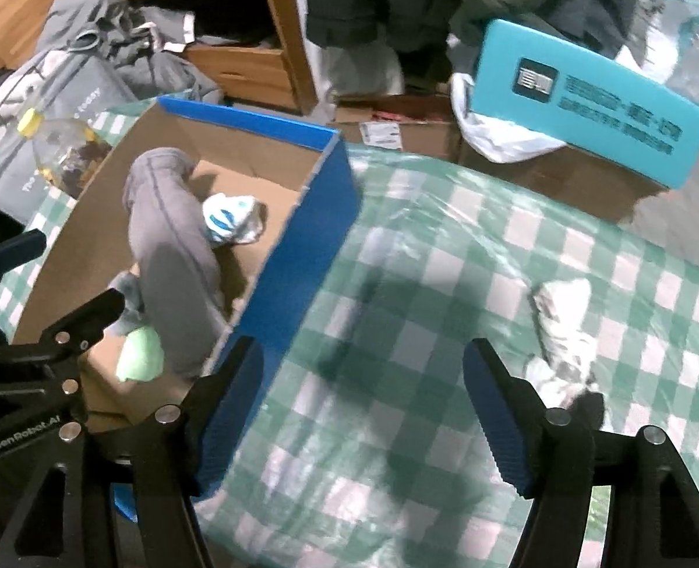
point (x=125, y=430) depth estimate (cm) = 7
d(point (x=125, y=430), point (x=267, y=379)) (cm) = 22
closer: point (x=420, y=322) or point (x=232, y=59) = point (x=420, y=322)
